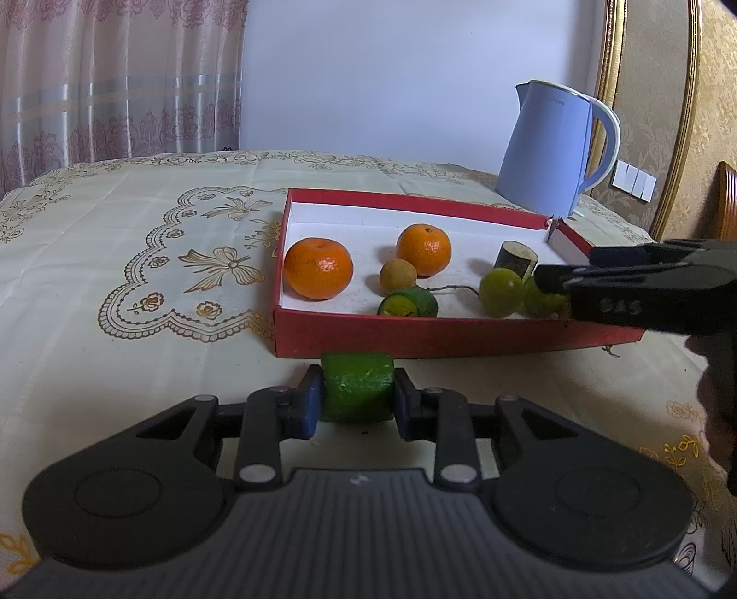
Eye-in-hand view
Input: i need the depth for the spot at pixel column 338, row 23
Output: Looks like 0.905m.
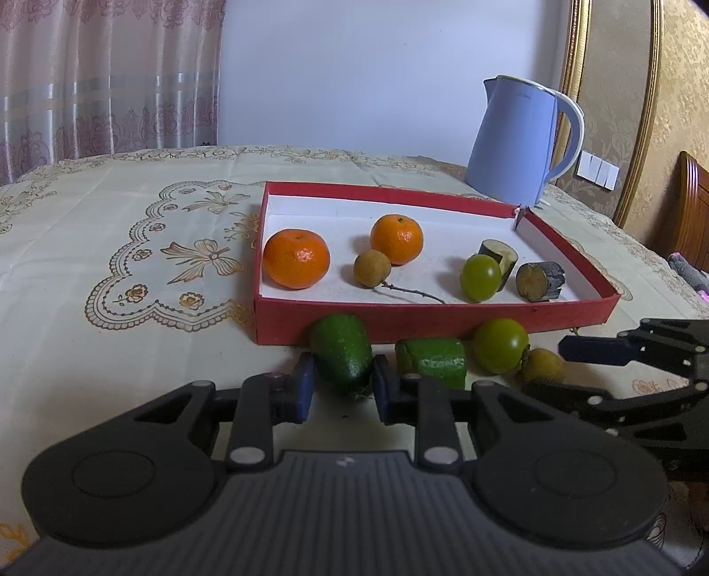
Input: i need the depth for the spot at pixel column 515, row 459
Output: Looks like 0.054m.
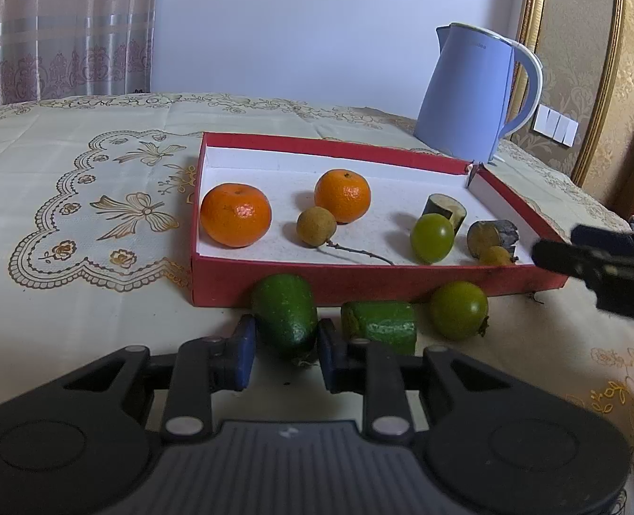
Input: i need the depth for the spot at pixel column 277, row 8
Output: Looks like 0.934m.
